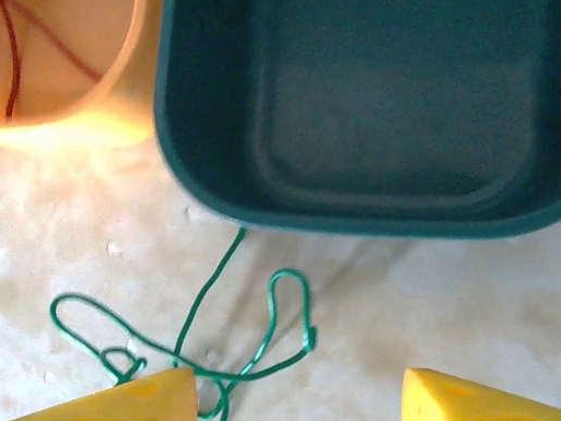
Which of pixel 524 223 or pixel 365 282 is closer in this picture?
pixel 524 223

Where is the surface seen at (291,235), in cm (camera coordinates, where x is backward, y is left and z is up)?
(-21.1, -0.6, -1.2)

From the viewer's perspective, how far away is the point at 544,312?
0.573 feet

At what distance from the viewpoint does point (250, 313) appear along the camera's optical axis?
0.211m

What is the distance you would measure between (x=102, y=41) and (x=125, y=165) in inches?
3.01

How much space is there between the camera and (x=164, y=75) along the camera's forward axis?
166mm

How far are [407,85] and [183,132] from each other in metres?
0.106

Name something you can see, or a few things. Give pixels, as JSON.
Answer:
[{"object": "teal tub", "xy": [384, 218]}, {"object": "green cable", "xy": [202, 293]}]

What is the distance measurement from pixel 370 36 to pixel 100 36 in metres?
0.157

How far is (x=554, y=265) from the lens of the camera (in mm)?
176

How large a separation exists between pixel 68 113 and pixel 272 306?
12.2 cm

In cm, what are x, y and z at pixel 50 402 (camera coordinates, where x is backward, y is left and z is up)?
(-23.6, 12.7, -10.6)

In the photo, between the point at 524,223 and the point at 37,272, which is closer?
the point at 524,223

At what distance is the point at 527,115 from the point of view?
0.184 m

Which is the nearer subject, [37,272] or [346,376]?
[346,376]

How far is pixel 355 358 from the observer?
19.4 centimetres

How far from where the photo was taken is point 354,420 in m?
0.190

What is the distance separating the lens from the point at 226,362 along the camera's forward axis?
0.693ft
